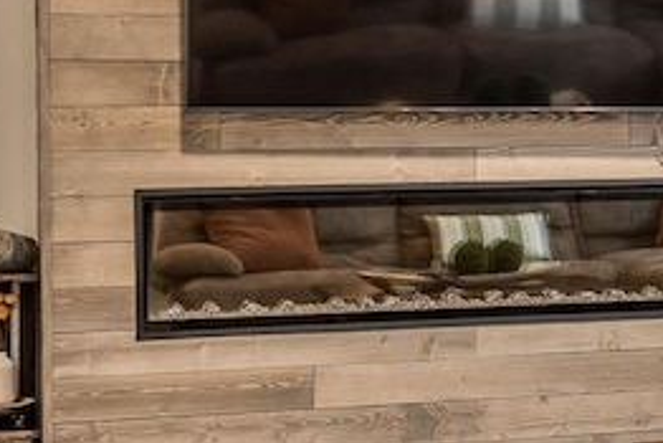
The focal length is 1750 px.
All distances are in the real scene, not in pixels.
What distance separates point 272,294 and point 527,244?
775mm

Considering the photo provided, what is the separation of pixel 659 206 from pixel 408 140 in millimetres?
821

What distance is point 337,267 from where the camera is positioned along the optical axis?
5046 mm

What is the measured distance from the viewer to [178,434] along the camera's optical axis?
4.94 m

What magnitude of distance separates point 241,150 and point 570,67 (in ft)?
3.21

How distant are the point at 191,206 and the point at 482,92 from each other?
883mm

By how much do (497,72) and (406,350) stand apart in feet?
2.77

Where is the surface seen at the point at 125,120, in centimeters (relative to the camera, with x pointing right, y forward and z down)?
(-56, 485, -28)

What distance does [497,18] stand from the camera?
16.3 ft

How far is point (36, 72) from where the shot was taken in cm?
497

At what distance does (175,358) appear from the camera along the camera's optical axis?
16.2 ft

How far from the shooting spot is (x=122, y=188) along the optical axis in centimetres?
486

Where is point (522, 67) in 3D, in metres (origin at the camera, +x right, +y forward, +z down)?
(0.55, 5.00, -0.44)

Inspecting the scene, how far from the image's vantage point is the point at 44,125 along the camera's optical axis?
4.81 m

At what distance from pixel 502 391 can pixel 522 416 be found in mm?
101

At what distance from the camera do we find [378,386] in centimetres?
505

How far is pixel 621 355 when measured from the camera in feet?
17.0

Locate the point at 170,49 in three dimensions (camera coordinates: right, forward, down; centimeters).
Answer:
(-44, 485, -47)
